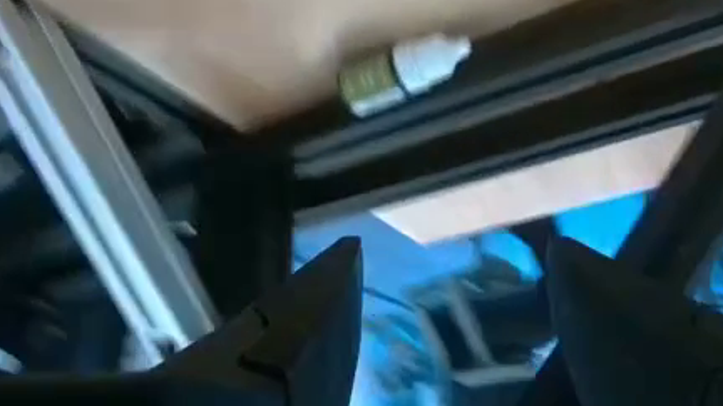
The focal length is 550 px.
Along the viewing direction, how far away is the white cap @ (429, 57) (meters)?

0.191 meters

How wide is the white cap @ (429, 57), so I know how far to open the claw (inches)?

0.6 inches

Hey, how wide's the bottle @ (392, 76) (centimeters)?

1.8 centimeters

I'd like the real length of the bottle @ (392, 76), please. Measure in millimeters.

50 millimeters

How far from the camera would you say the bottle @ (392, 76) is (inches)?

7.6 inches

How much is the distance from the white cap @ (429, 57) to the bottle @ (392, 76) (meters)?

0.015 meters

